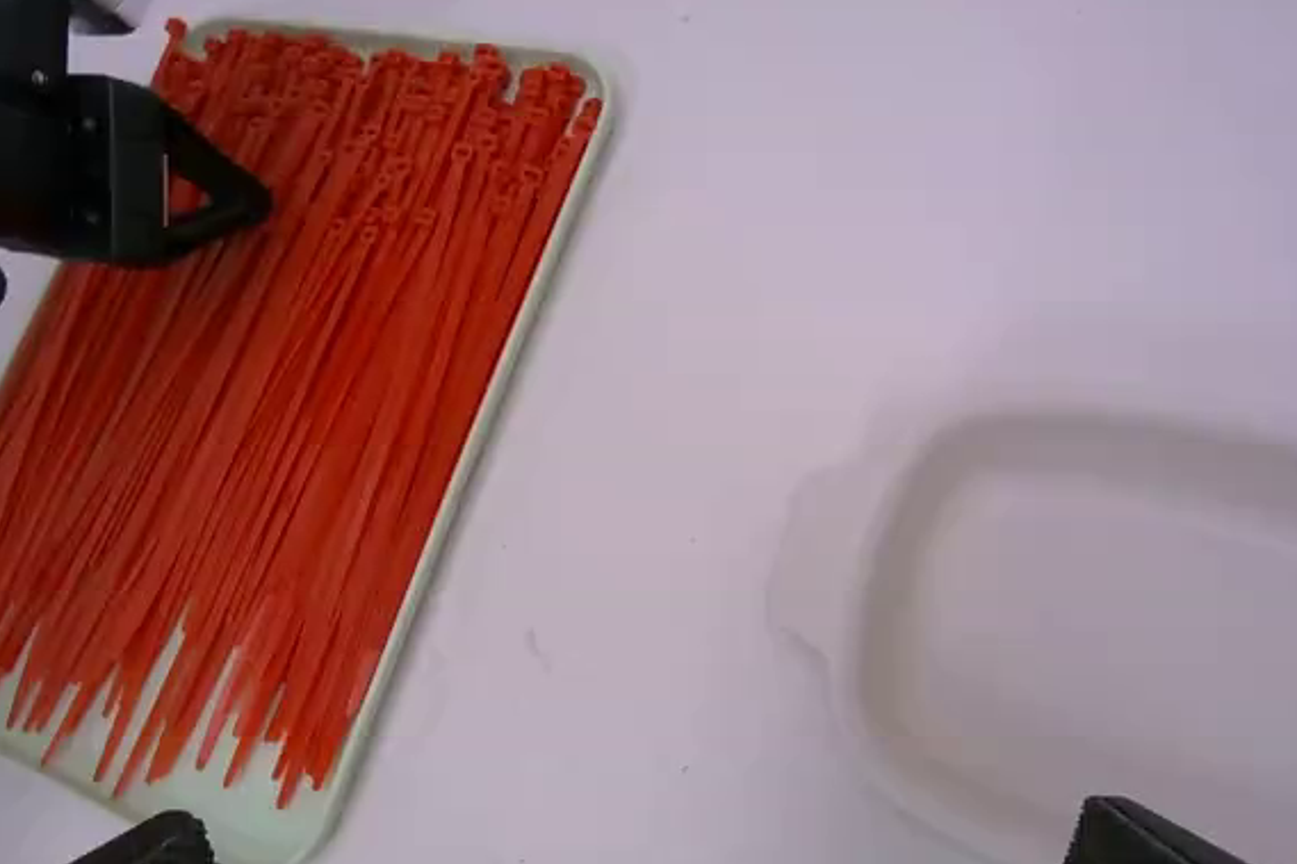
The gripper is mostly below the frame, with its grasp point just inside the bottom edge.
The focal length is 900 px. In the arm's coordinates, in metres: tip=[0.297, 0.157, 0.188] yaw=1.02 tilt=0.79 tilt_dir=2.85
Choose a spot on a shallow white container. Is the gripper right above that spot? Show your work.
Shallow white container: pixel (1113, 632)
Spot straight below the gripper: (813, 822)
Offset right in the picture ~ 0.102 m
Offset up in the picture ~ 0.058 m
Picture right, in the arm's axes = (cos(yaw), sin(yaw)) = (cos(1.02), sin(1.02)) = (0.523, 0.852)
Picture up, in the arm's axes = (-sin(yaw), cos(yaw)) = (-0.852, 0.523)
Move = offset right * picture right + offset up * picture up = 0.102 * (0.523, 0.852) + 0.058 * (-0.852, 0.523) = (0.004, 0.117) m
Target = tip + move = (0.297, 0.157) + (0.004, 0.117) = (0.301, 0.274) m
Distance to move = sqrt(0.004**2 + 0.117**2) = 0.117 m
Lined up (within 0.02 m)? 0.117 >= 0.02, so no
